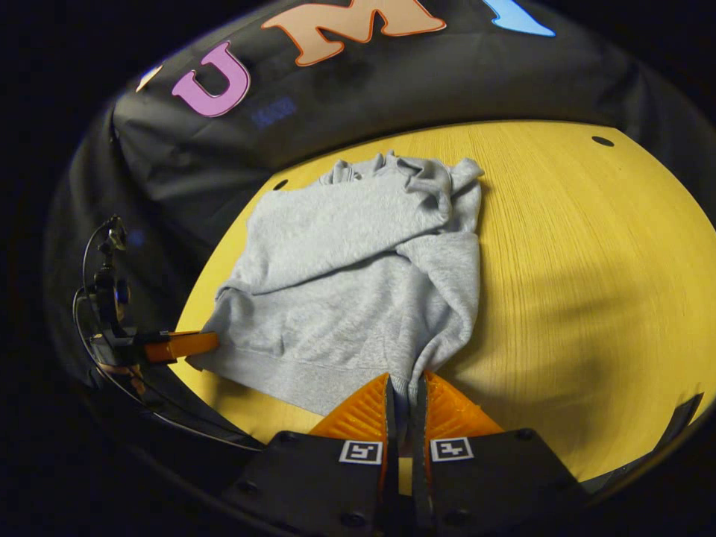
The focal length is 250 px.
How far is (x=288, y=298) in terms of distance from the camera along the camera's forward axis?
29.5cm

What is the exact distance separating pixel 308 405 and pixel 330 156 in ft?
2.173

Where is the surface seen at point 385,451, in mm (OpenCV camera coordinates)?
(6, 72, 59)

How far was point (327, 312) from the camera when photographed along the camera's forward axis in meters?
0.251

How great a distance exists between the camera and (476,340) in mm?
181

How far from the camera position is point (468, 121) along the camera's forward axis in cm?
42.8

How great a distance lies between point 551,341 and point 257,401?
334mm

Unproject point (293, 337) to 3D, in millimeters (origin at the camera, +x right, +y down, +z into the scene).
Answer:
(-76, 87, 255)

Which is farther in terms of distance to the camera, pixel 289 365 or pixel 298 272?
pixel 298 272

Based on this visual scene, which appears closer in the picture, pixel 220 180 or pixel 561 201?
pixel 561 201

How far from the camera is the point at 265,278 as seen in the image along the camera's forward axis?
32.8 cm

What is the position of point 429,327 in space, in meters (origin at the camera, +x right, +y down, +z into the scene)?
(0.055, 0.053, 0.177)

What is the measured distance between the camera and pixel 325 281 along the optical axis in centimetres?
28.3

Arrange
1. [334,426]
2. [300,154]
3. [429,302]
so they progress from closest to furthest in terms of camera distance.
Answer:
[334,426] → [429,302] → [300,154]

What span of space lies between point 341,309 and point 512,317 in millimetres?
171

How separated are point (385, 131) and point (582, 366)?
2.120 ft

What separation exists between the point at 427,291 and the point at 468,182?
0.171 metres

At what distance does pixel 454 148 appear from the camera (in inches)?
15.50

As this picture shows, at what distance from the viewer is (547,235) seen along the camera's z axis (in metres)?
0.203

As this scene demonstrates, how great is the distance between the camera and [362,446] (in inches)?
2.45

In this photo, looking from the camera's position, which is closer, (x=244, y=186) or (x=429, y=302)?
(x=429, y=302)

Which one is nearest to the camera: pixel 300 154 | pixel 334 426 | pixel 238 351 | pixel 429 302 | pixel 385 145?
pixel 334 426

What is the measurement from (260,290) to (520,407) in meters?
0.340
